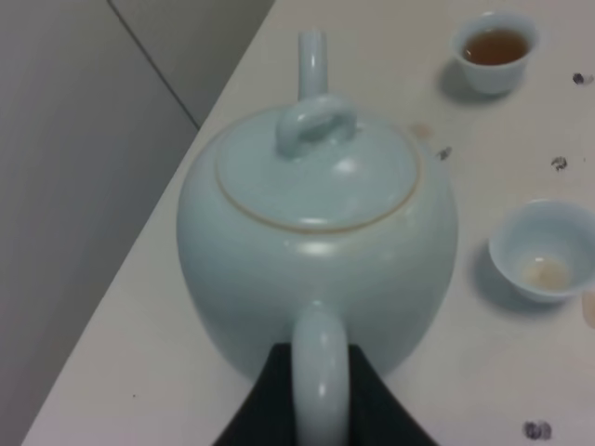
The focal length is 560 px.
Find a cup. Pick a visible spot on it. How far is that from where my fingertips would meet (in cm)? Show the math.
Where the fingertips would meet: pixel (317, 364), depth ≈ 12.4 cm
Cup: pixel (490, 79), depth ≈ 37.5 cm
Forward = object depth - fingertip depth = 37.5 - 12.4 = 25.1 cm
Right of the fingertips ≈ 12.0 cm
Down from the fingertips ≈ -12.7 cm
Distance = √(forward² + right² + down²) = √(25.1² + 12.0² + (-12.7)²) = 30.6 cm
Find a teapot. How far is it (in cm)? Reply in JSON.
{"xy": [317, 211], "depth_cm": 12.4}
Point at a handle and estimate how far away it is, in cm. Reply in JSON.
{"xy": [319, 344], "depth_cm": 9.6}
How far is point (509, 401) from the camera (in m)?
0.288
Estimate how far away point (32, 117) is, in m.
0.487
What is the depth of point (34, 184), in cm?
49.8
